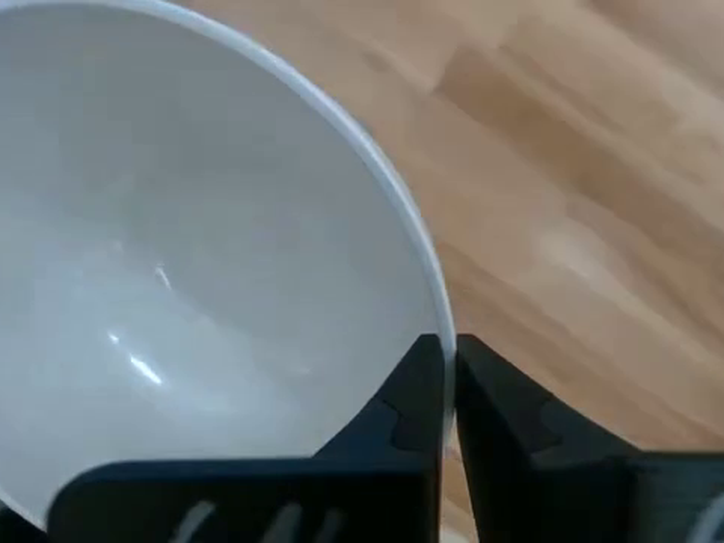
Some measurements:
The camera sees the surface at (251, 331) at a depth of 139 mm.
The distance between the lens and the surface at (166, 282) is 141 mm.
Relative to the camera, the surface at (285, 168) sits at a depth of 114 mm.
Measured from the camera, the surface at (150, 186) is 129 mm away.
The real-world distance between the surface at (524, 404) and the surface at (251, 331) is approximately 88 mm.
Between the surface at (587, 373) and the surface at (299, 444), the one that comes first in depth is the surface at (299, 444).
